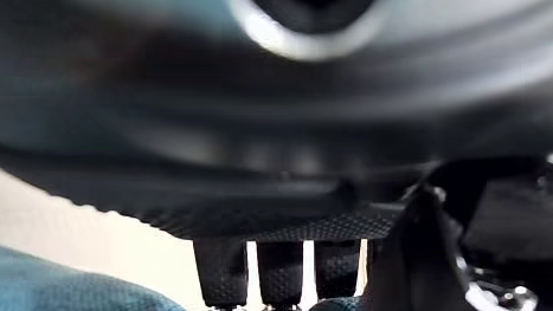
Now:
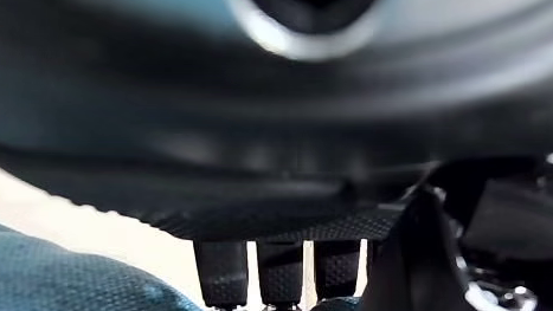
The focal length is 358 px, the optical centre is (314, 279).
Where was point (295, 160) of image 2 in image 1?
on the gripper
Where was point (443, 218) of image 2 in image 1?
on the gripper
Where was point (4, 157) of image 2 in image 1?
on the gripper
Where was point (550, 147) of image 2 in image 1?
on the gripper
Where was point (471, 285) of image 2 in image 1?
on the gripper
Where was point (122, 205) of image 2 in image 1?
on the gripper
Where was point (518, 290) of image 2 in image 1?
on the gripper
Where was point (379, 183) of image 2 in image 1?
on the gripper
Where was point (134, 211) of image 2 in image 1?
on the gripper
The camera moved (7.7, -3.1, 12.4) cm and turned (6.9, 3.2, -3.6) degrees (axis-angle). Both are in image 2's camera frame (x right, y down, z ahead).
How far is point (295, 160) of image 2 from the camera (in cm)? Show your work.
Same point in image 1: it moves with the camera, so can't triangulate
Depth by eye ≈ 6.2 cm
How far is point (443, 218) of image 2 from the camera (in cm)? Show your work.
Same point in image 1: it moves with the camera, so can't triangulate
Depth by eye ≈ 6.6 cm
